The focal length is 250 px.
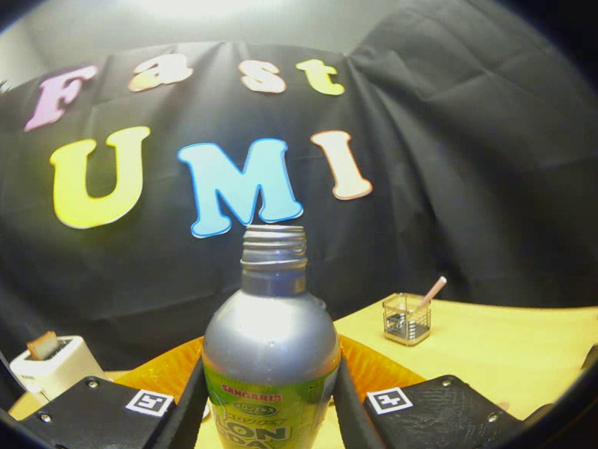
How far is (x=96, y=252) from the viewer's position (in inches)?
17.19

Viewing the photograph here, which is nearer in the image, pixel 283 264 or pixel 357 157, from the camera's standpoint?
pixel 283 264

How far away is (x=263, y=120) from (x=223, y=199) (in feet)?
1.099

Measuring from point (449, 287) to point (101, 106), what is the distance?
54.98 inches

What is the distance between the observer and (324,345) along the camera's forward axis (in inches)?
3.53

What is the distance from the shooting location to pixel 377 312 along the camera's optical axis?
59.9cm

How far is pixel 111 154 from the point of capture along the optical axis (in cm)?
49.5

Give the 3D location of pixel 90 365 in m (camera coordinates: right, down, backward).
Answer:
(-0.365, 0.288, -0.257)

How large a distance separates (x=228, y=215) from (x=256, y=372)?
1.843 feet

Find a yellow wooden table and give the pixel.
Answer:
(509, 349)

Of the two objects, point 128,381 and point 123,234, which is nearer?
point 128,381

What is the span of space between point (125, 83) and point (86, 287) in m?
0.732

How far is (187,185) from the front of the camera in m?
0.574

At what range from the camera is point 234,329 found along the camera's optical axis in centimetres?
8.7

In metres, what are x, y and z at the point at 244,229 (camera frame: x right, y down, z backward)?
(-0.136, 0.014, -0.618)

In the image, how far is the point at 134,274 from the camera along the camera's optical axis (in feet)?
1.543

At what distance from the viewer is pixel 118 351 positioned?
15.77 inches

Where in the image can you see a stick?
[432, 293]

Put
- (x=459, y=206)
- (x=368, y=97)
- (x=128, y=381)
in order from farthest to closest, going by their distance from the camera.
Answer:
(x=368, y=97), (x=459, y=206), (x=128, y=381)
